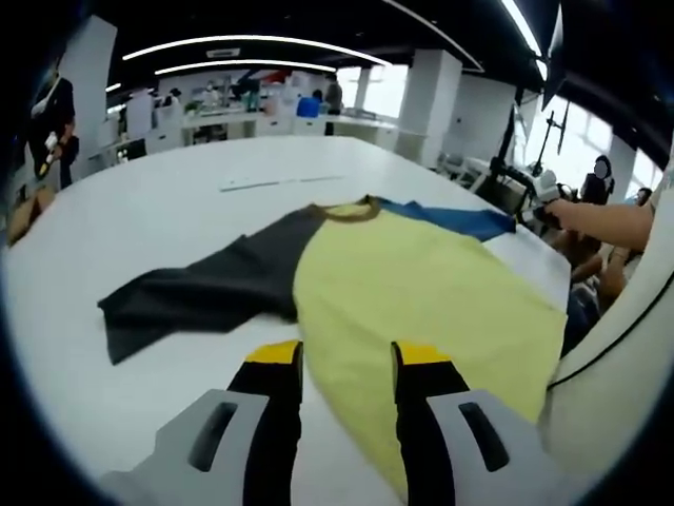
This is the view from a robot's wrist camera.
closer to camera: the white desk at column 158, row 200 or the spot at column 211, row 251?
the spot at column 211, row 251
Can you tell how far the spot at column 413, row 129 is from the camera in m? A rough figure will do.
3.7 m
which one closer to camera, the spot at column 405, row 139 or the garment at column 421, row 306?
the garment at column 421, row 306
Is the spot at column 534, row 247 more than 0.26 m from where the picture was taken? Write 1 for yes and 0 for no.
1
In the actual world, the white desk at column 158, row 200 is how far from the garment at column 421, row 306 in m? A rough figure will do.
0.5 m
